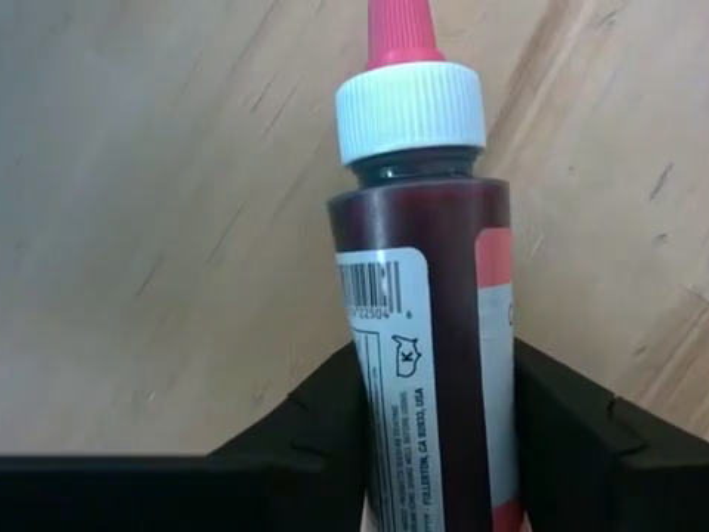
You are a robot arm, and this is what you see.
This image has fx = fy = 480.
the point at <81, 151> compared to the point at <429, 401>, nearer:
point at <429, 401>
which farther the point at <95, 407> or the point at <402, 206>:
point at <95, 407>
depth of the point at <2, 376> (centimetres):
11.3
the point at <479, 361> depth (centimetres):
7.5
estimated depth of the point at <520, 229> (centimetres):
10.8
